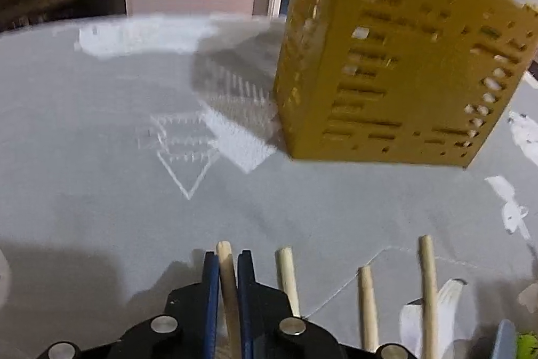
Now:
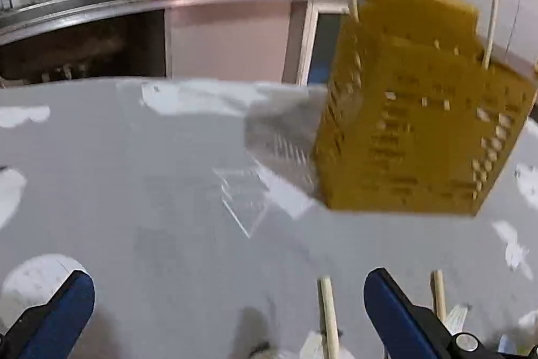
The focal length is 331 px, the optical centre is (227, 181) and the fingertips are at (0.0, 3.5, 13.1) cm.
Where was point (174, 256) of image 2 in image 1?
[98, 227]
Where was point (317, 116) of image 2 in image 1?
[277, 48]
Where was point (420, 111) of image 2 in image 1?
[404, 39]
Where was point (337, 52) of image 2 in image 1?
out of view
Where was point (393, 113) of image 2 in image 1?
[369, 41]
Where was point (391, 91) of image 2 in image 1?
[366, 12]
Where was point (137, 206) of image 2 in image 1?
[60, 168]
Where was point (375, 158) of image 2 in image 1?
[347, 96]
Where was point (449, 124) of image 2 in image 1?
[440, 57]
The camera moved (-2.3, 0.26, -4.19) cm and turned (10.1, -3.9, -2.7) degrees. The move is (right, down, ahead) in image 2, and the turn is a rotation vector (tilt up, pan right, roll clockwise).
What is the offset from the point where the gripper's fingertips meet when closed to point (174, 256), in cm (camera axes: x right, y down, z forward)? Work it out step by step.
In image 1: (98, 227)
Lens distortion: too large to triangulate
Depth ≈ 19.3 cm
Right of the camera ≈ -3.2 cm
Down from the camera ≈ 4.5 cm
Offset = (right, down, depth) - fingertips = (-3.2, 4.5, 19.3) - (0.0, 3.5, 13.1) = (-3.2, 1.0, 6.2) cm
Is that point where the fingertips would close? no
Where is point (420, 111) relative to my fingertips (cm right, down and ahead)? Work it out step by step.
In image 1: (404, 39)
Lens distortion: too large to triangulate
Depth ≈ 17.8 cm
Right of the camera ≈ 12.1 cm
Down from the camera ≈ -4.4 cm
Offset = (right, down, depth) - fingertips = (12.1, -4.4, 17.8) - (0.0, 3.5, 13.1) = (12.1, -7.9, 4.7) cm
Is that point where the fingertips would close? no
